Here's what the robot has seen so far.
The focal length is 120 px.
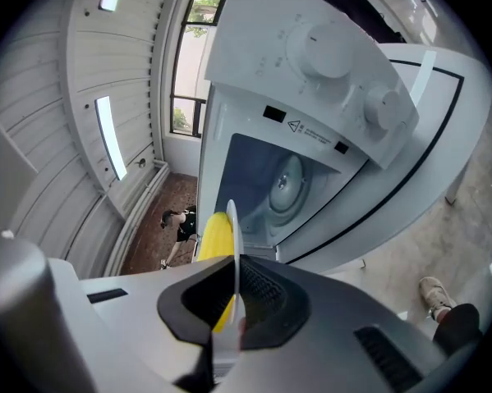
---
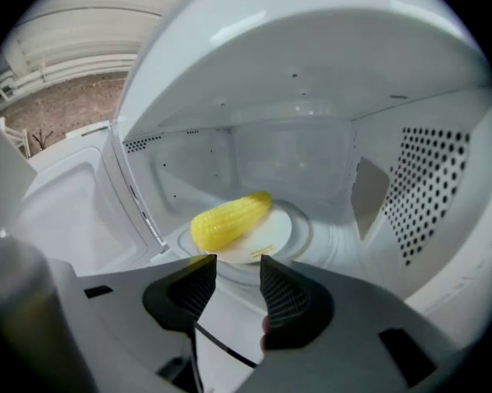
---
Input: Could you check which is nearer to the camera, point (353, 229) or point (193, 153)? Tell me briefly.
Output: Comparing point (353, 229) and point (193, 153), the smaller distance from the camera belongs to point (353, 229).
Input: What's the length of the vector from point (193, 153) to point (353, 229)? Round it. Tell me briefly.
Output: Going straight from point (193, 153) to point (353, 229) covers 31 cm.
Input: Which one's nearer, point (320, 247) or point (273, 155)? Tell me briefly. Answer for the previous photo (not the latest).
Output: For point (320, 247) versus point (273, 155), closer to the camera is point (320, 247).
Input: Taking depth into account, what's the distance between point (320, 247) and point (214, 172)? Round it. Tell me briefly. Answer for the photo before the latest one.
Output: Point (320, 247) and point (214, 172) are 27 cm apart.
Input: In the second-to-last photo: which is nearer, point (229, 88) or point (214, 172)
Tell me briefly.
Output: Of point (229, 88) and point (214, 172), the one in front from the camera's view is point (229, 88).
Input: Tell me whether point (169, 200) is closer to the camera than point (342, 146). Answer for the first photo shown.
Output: nope
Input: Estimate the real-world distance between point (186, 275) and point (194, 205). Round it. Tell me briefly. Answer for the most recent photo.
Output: Point (186, 275) and point (194, 205) are 22 cm apart.
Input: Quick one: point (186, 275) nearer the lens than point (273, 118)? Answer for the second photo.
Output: yep
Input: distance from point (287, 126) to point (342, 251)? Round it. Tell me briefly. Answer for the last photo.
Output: The 3D distance between point (287, 126) and point (342, 251) comes to 26 cm.
